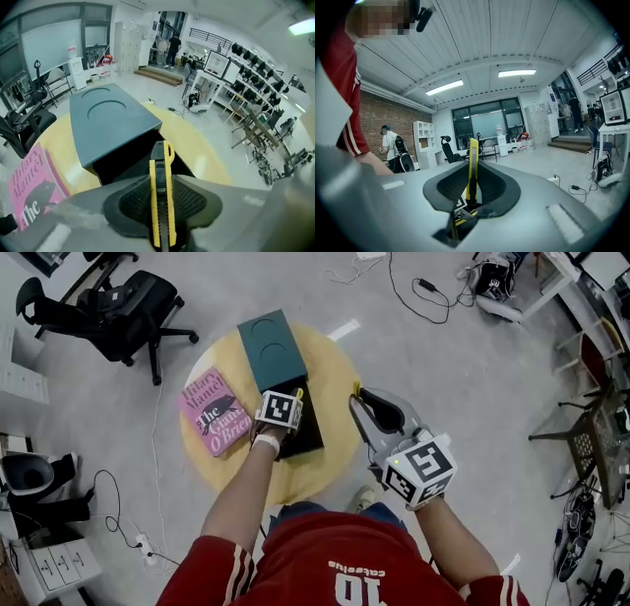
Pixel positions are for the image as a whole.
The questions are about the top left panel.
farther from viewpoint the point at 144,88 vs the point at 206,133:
point at 144,88
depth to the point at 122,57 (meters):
2.19
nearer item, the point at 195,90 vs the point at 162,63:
point at 195,90
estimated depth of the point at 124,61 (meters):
2.35
